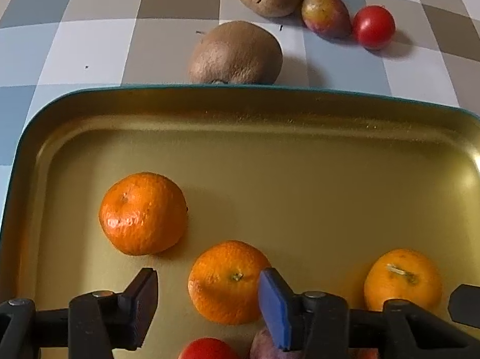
[INFO] the brown kiwi located at <238, 52> grasp width: 5.3 cm
